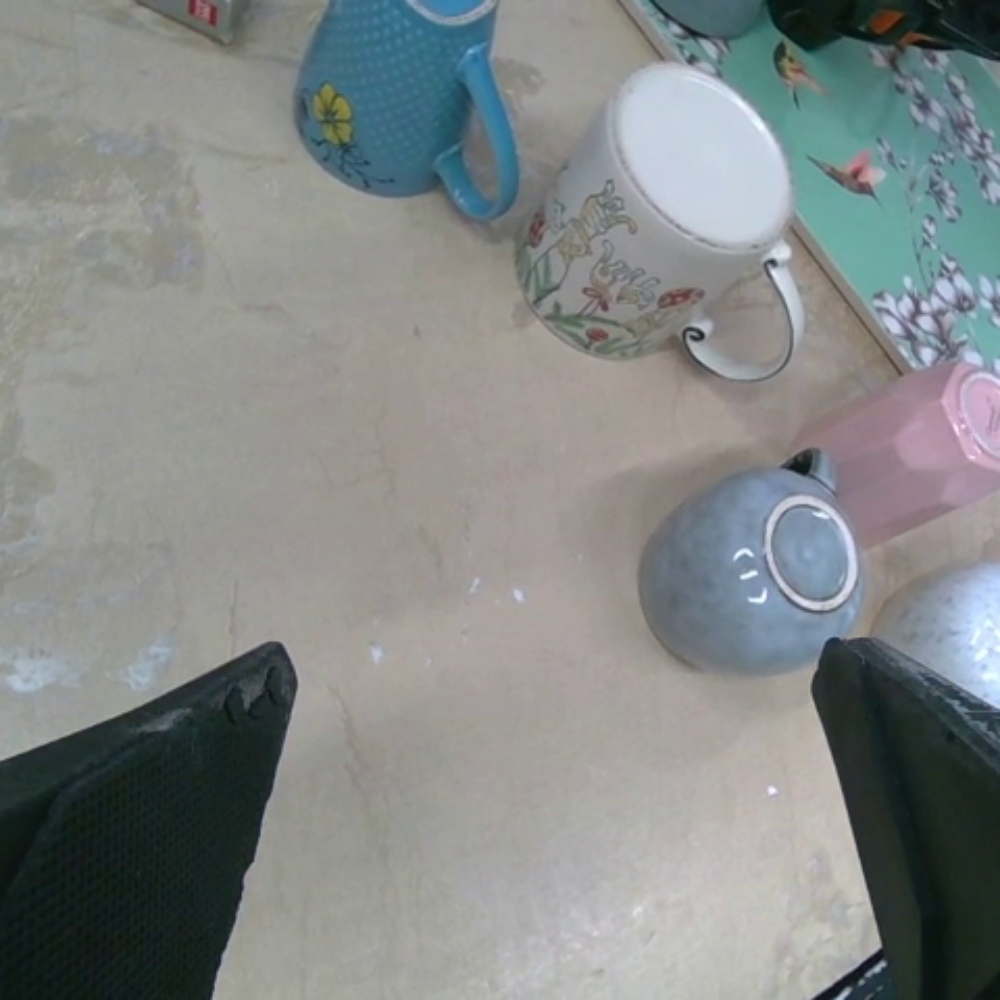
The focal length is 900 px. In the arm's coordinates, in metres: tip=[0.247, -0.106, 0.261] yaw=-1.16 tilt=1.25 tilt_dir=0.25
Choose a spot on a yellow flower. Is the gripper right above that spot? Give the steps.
Yellow flower: pixel (330, 103)
Going straight down, the gripper lands at: (315, 777)
Offset right in the picture: about -0.040 m
Offset up in the picture: about 0.287 m
Picture right, in the arm's axes = (cos(yaw), sin(yaw)) = (cos(-1.16), sin(-1.16)) = (0.399, -0.917)
Picture up, in the arm's axes = (-sin(yaw), cos(yaw)) = (0.917, 0.399)
Move = offset right * picture right + offset up * picture up = -0.040 * (0.399, -0.917) + 0.287 * (0.917, 0.399) = (0.247, 0.151) m
Goal = tip + move = (0.247, -0.106) + (0.247, 0.151) = (0.494, 0.045) m
Distance to move = sqrt(0.247^2 + 0.151^2) = 0.289 m
Lined up (within 0.02 m)? 0.289 >= 0.02, so no
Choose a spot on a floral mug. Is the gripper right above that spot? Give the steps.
Floral mug: pixel (661, 219)
Going straight down, the gripper lands at: (315, 777)
Offset right in the picture: about 0.095 m
Offset up in the picture: about 0.226 m
Picture right, in the arm's axes = (cos(yaw), sin(yaw)) = (cos(-1.16), sin(-1.16)) = (0.399, -0.917)
Picture up, in the arm's axes = (-sin(yaw), cos(yaw)) = (0.917, 0.399)
Move = offset right * picture right + offset up * picture up = 0.095 * (0.399, -0.917) + 0.226 * (0.917, 0.399) = (0.245, 0.003) m
Goal = tip + move = (0.247, -0.106) + (0.245, 0.003) = (0.492, -0.103) m
Distance to move = sqrt(0.245^2 + 0.003^2) = 0.245 m
Lined up (within 0.02 m)? 0.245 >= 0.02, so no
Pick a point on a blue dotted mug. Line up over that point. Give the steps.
Blue dotted mug: pixel (396, 63)
Going straight down, the gripper lands at: (315, 777)
Offset right in the picture: about -0.019 m (measured parallel to the ground, though from here the point appears right of the landing spot)
Offset up in the picture: about 0.283 m
Picture right, in the arm's axes = (cos(yaw), sin(yaw)) = (cos(-1.16), sin(-1.16)) = (0.399, -0.917)
Picture up, in the arm's axes = (-sin(yaw), cos(yaw)) = (0.917, 0.399)
Move = offset right * picture right + offset up * picture up = -0.019 * (0.399, -0.917) + 0.283 * (0.917, 0.399) = (0.252, 0.130) m
Goal = tip + move = (0.247, -0.106) + (0.252, 0.130) = (0.499, 0.024) m
Distance to move = sqrt(0.252^2 + 0.130^2) = 0.284 m
Lined up to begin with (within 0.02 m)? 0.284 >= 0.02, so no
